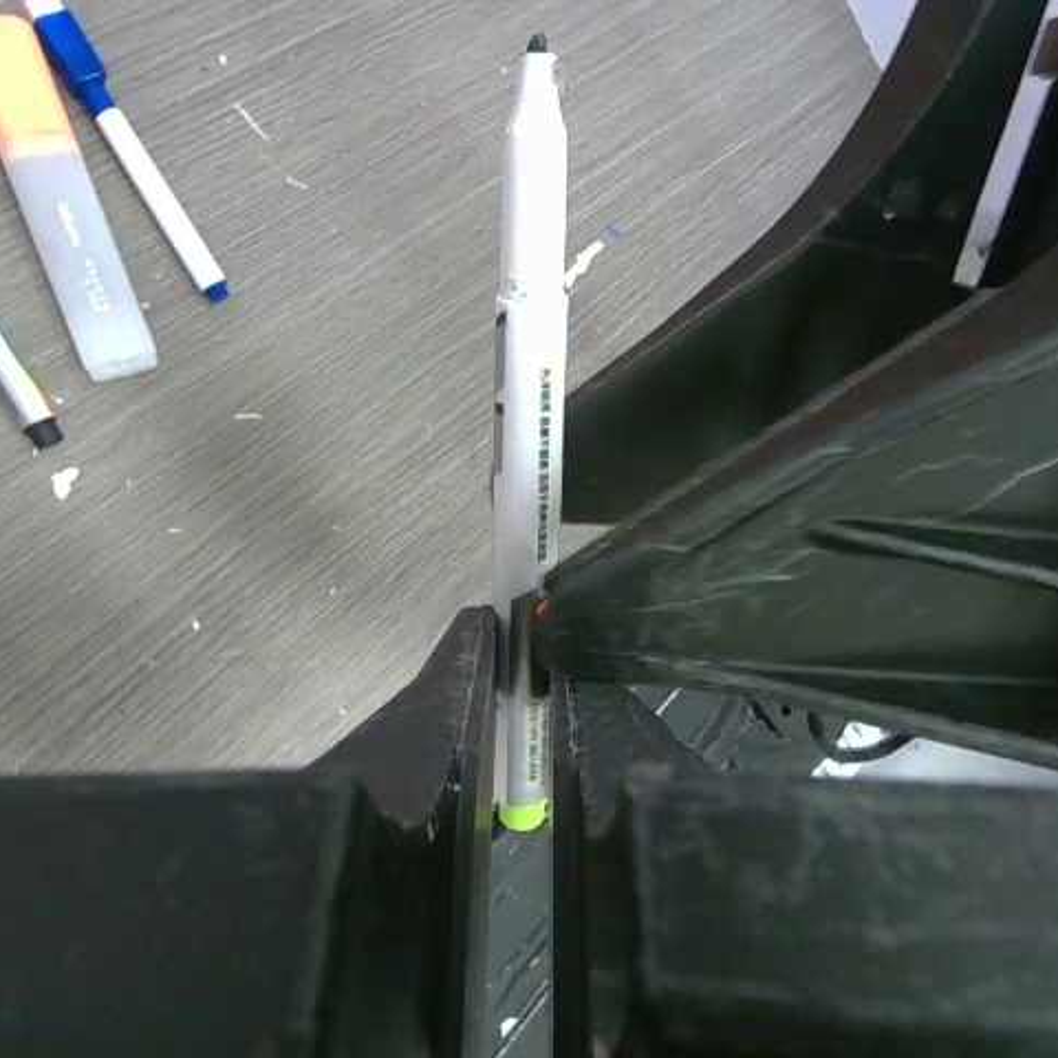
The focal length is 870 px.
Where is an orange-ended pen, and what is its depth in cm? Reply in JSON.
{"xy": [5, 65], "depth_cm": 26.9}
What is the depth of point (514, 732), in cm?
13.3
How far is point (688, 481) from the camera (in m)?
0.108
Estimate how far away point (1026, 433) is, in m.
0.100
